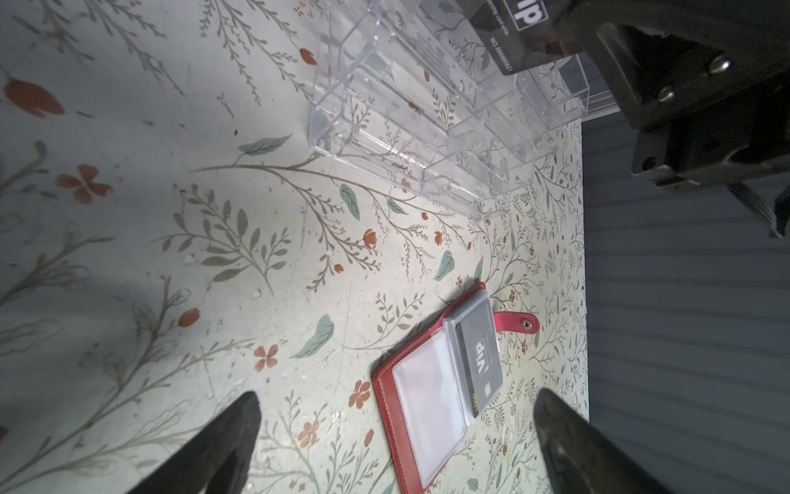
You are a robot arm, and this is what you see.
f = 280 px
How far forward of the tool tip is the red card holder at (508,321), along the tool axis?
approximately 167 millimeters
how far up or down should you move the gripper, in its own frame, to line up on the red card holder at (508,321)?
down by 111 millimeters
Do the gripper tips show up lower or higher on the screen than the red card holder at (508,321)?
lower
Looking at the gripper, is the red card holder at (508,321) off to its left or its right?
right
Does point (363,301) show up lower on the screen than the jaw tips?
no
